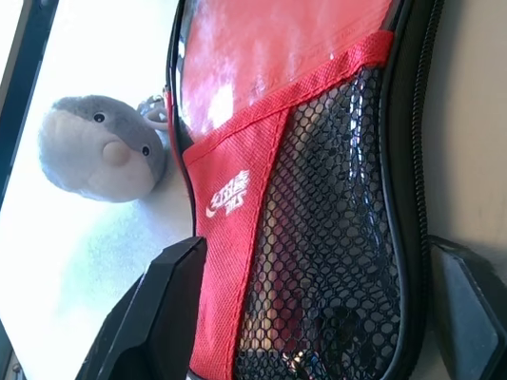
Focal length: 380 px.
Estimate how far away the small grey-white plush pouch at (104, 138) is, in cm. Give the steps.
Physical span: about 6.5 cm
Opposite edges: (87, 196), (117, 99)
Span in pixels = sqrt((117 - 87)^2 + (196 - 99)^2) = 102 px
Distance from the camera = focal length * physical span / span in pixels = 380 * 6.5 / 102 = 24.2 cm
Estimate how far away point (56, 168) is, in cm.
22.5
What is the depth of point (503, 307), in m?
0.081
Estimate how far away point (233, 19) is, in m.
0.202
